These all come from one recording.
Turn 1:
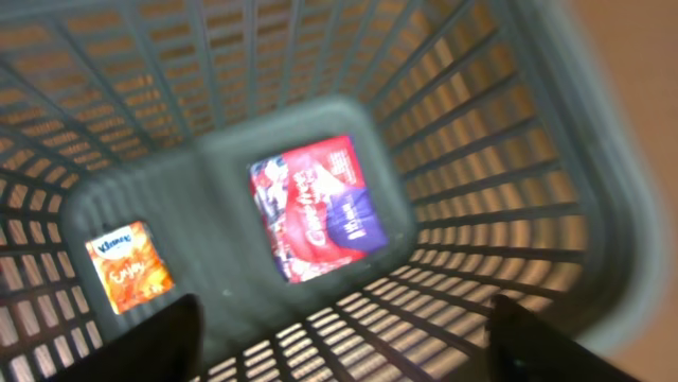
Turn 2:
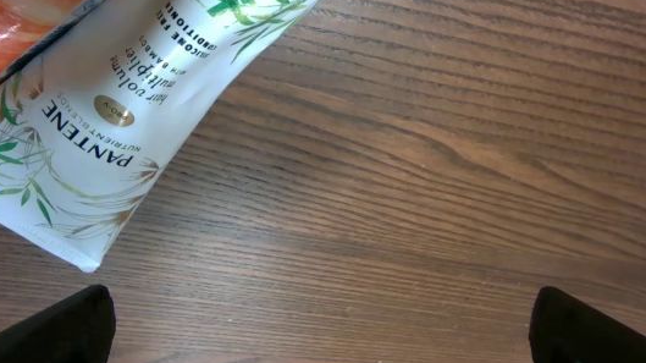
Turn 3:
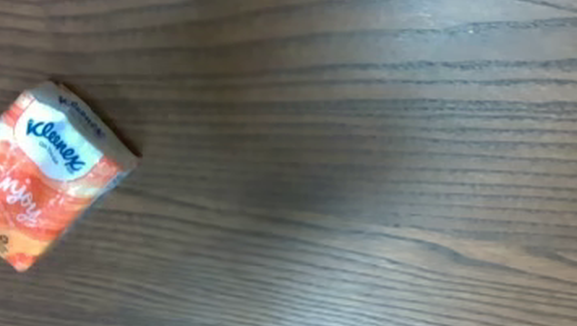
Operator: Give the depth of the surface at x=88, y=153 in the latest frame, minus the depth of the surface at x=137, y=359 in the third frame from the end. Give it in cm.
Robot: 18.4 cm
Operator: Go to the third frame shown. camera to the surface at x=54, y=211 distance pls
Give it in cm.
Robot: about 25.8 cm
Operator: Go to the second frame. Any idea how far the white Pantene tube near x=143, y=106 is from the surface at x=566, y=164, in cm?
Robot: about 22.5 cm
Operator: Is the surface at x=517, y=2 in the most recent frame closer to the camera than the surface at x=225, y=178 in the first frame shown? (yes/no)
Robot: yes
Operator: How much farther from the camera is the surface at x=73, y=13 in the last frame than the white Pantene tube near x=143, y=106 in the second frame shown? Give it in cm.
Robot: 14.0 cm
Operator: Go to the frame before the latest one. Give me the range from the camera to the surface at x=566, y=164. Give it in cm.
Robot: about 23.0 cm
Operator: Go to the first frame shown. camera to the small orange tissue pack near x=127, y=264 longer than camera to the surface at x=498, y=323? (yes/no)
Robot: yes
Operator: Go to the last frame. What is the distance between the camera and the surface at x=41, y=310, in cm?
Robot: about 30.6 cm
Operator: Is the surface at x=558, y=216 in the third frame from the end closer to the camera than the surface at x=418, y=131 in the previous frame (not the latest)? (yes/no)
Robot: no
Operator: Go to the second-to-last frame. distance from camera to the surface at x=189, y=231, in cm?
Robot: about 19.5 cm
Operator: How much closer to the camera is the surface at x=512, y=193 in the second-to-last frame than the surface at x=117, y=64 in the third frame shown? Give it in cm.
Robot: 3.5 cm
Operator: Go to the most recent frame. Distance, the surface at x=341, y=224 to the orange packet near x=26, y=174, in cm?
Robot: about 14.6 cm
